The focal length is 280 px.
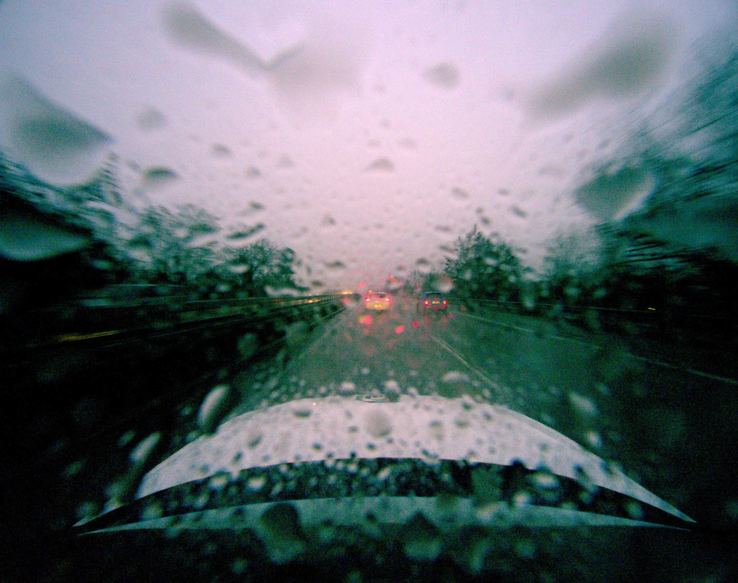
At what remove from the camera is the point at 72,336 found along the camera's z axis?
409 cm

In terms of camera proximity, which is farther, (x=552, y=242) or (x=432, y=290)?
(x=552, y=242)

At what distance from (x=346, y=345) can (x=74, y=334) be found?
5.08 meters

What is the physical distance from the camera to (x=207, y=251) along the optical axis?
2855 centimetres

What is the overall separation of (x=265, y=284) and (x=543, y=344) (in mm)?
53019

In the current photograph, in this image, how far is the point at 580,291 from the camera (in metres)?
19.4

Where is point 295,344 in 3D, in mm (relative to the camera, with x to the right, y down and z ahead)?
(-2341, 1587, 8190)

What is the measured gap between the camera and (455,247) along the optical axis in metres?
43.3

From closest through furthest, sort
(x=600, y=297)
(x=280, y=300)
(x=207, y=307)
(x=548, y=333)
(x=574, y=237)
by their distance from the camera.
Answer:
(x=207, y=307) < (x=548, y=333) < (x=280, y=300) < (x=600, y=297) < (x=574, y=237)

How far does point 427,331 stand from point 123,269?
90.3 ft

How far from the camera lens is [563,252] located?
22.8m

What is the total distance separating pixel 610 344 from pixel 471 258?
31.9m

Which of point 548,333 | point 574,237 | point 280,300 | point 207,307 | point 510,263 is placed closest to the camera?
point 207,307

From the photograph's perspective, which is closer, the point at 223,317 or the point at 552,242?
the point at 223,317

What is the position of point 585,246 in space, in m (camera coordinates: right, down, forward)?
(14.27, -2.88, 18.61)

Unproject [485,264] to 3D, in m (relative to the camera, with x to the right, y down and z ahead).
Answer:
(13.12, -2.98, 32.63)

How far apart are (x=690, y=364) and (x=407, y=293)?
42.7 ft

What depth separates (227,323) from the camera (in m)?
6.73

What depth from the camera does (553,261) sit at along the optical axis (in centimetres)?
2302

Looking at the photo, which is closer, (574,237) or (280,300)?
(280,300)

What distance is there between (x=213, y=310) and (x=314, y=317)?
8055 millimetres

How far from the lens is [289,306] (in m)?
12.5

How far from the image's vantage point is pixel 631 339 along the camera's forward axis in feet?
27.8
